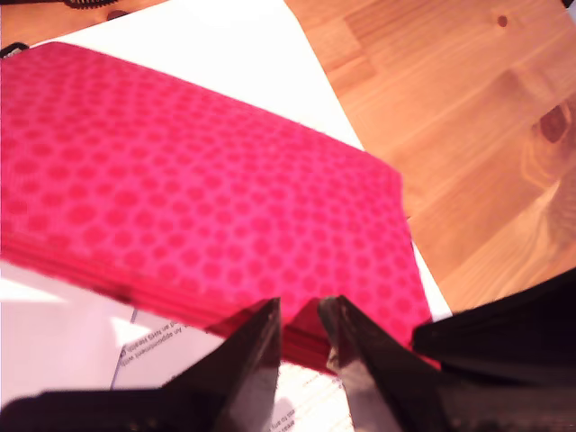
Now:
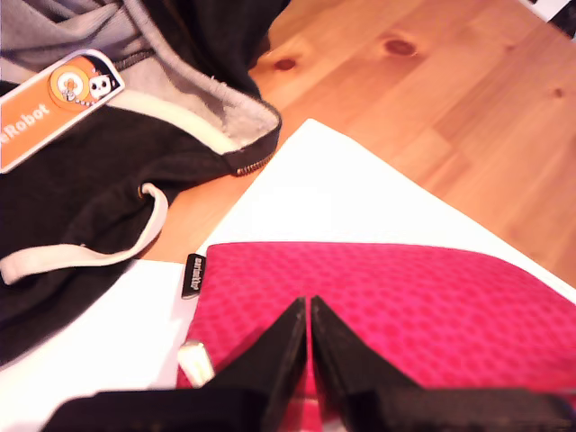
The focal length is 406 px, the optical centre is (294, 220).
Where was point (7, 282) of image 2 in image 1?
out of view
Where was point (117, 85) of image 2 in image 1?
out of view
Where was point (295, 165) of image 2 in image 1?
[157, 15]
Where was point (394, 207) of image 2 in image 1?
[269, 98]
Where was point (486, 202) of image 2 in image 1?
[378, 119]
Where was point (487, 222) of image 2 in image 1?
[372, 142]
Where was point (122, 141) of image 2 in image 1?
out of view
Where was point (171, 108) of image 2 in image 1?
out of view
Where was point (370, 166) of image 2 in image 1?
[253, 42]
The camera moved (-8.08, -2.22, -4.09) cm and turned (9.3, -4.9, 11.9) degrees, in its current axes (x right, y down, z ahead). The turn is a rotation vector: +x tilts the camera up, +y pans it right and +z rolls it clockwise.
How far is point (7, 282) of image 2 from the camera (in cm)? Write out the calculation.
Match in image 1: out of view, so can't triangulate
Depth ≈ 22.5 cm
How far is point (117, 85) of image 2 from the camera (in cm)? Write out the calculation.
Match in image 1: out of view, so can't triangulate
Depth ≈ 28.7 cm
